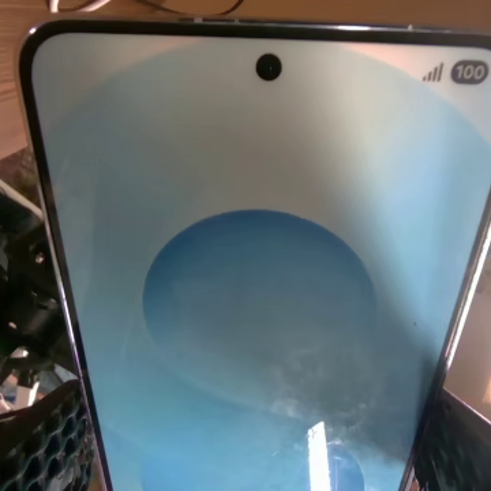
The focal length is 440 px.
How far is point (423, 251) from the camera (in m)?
0.07
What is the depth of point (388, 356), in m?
0.08
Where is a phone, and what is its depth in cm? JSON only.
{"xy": [276, 157], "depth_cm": 6.5}
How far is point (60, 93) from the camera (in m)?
0.06
